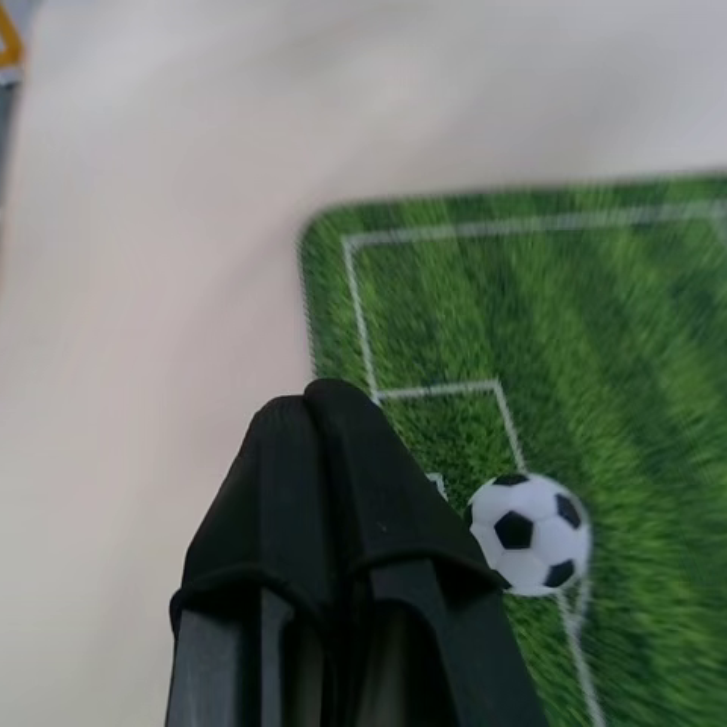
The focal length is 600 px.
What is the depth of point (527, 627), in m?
0.116
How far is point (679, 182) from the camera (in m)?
0.171
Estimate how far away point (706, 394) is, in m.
0.138
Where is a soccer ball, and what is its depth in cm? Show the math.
Pixel: (527, 521)
Endpoints: (503, 476), (564, 586)
Size in the image = √((564 - 503)² + (586 - 476)²) = 126 px
Physical size ≈ 2.2 cm
Depth = focal length × physical size / size in the image = 600 × 2.2 / 126 = 10.5 cm
